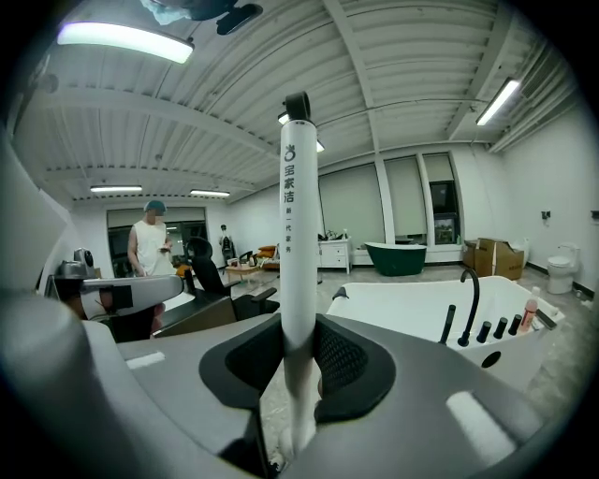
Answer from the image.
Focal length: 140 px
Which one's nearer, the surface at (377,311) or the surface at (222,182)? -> The surface at (377,311).
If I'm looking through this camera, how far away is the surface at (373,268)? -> 2.91 m.
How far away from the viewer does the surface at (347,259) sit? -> 2.87 m.
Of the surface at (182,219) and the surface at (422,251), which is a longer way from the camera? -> The surface at (182,219).
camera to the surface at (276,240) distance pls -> 4.40 m.
